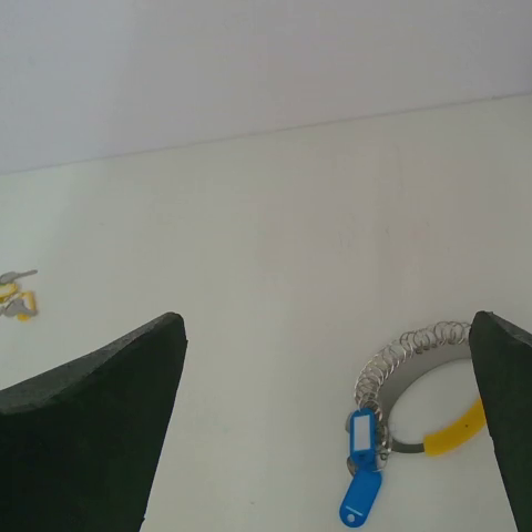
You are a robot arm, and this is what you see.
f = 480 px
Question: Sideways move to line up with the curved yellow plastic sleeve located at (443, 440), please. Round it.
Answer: Around 9 cm to the right.

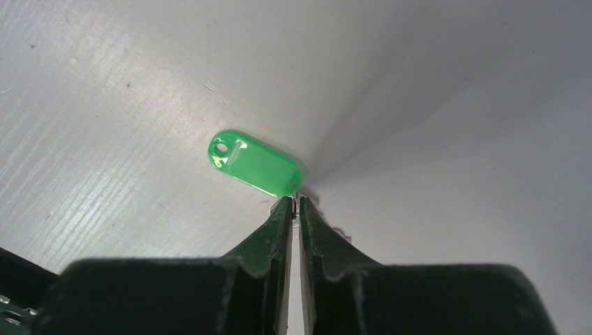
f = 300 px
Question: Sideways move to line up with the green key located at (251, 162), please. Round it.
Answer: Around 2 cm to the left.

